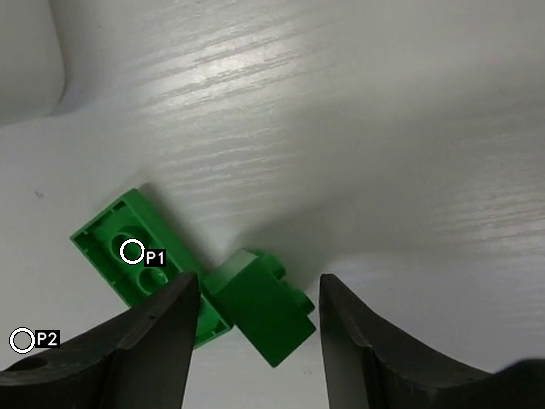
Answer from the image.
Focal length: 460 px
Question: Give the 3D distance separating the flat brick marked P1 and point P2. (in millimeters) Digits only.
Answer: 88

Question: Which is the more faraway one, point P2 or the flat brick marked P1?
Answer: point P2

